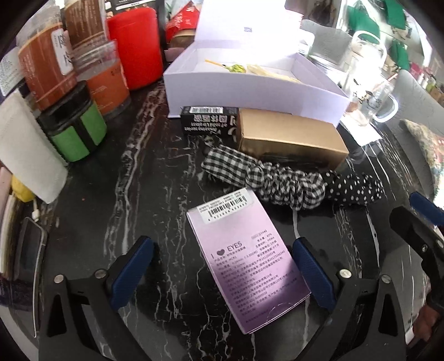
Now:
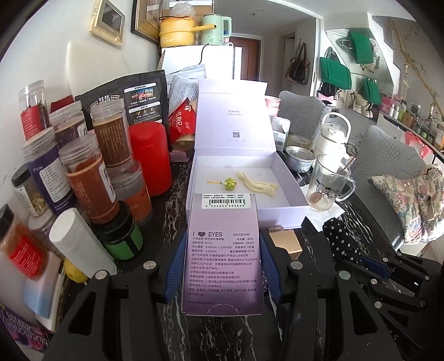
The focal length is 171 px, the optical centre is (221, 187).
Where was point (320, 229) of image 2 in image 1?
[359, 143]
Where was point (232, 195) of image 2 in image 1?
moved
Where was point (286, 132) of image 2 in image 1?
[309, 45]
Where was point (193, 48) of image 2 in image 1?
out of view
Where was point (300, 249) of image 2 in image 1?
[345, 150]
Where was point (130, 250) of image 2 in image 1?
[83, 145]
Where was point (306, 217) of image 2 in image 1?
[341, 123]
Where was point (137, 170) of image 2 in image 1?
[108, 44]
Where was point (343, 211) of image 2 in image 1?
[380, 137]
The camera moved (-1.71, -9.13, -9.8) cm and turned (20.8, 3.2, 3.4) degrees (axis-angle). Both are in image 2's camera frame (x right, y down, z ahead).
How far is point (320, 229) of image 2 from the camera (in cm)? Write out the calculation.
In image 1: (359, 143)
Lens distortion: too large to triangulate
Depth by eye ≈ 30.3 cm
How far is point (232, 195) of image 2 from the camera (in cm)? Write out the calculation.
In image 1: it moved, so can't triangulate
Depth by eye ≈ 13.2 cm
